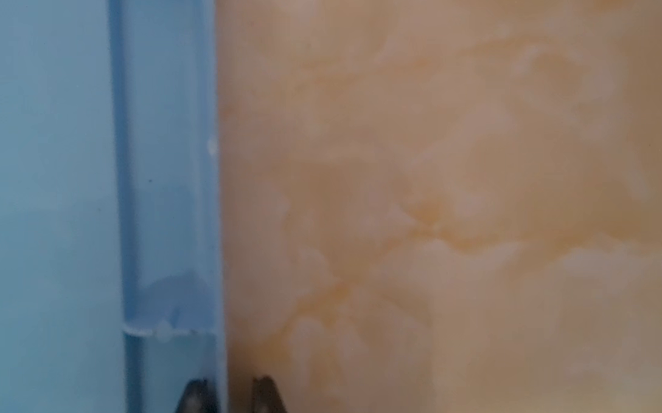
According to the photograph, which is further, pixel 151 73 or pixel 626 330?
pixel 626 330

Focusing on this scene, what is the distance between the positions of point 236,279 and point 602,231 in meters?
0.08

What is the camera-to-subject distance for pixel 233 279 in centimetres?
9.5

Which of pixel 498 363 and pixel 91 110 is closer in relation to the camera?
pixel 91 110

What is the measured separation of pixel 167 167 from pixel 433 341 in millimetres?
70

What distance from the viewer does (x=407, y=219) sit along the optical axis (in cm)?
9.8

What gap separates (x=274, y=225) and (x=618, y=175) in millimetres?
73

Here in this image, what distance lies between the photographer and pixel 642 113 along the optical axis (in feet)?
0.34

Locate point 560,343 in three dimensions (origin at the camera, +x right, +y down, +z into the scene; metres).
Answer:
(0.047, 0.027, 0.107)

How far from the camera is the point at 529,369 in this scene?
0.11 meters

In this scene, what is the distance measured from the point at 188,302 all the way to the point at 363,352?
4.1 centimetres

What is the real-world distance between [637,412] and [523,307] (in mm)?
32

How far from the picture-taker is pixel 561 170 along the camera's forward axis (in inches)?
4.00

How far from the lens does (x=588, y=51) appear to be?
9.9 centimetres

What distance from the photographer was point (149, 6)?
0.267 feet

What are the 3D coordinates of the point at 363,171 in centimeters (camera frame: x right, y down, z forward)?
(0.6, -0.7, 9.5)

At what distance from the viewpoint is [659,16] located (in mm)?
100

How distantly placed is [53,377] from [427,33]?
11.3 centimetres

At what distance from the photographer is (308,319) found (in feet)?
0.32

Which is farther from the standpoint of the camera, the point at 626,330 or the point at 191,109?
the point at 626,330

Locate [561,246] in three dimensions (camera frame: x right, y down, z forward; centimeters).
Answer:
(4.7, 0.7, 10.4)
